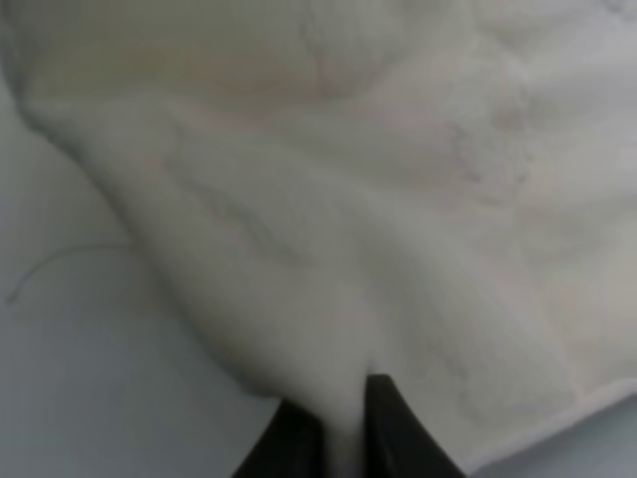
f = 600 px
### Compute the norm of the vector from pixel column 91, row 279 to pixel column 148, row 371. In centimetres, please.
2.9cm

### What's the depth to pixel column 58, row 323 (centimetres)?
16.1cm

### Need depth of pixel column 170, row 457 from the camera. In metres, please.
0.165m

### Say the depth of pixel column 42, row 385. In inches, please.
6.4in

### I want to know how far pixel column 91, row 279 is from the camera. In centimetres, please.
16.1cm

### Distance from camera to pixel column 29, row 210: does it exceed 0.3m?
no

